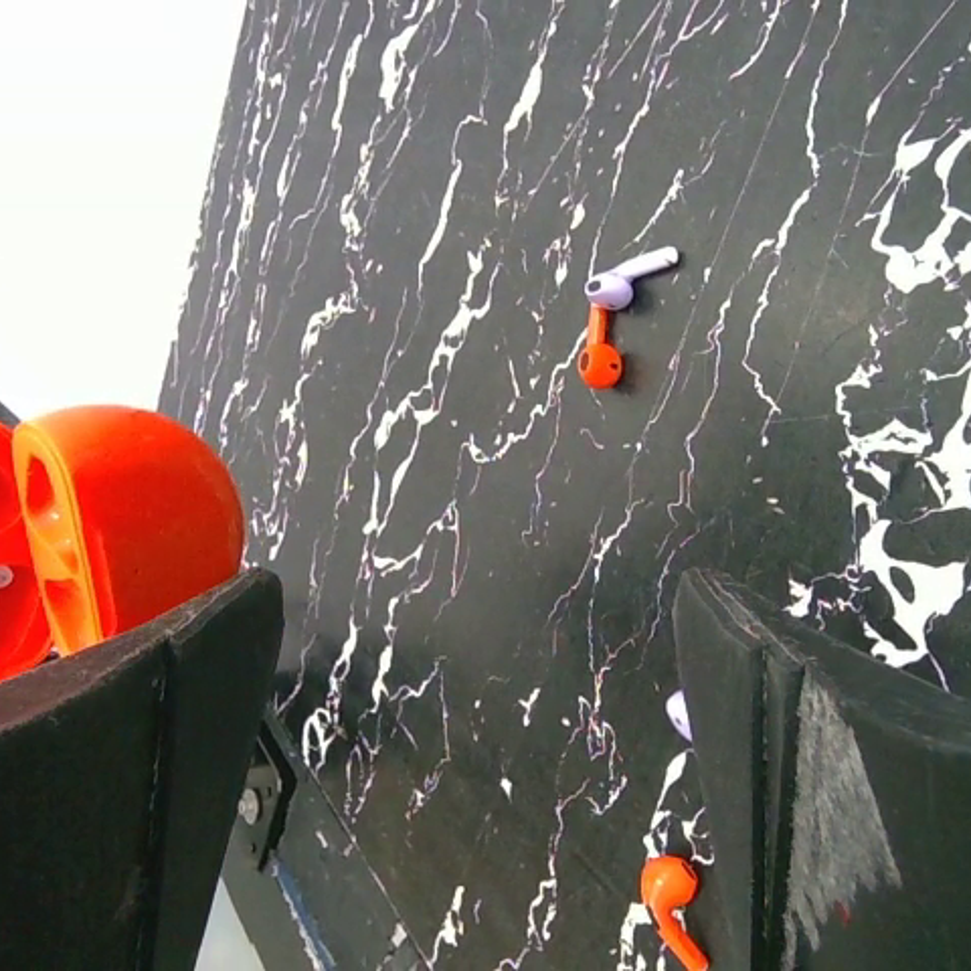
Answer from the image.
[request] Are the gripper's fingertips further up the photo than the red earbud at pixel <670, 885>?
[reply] Yes.
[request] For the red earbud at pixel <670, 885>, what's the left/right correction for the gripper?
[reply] Should be 5.2 cm right.
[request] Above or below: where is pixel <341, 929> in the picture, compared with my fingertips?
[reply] In the picture, pixel <341, 929> is below the fingertips.
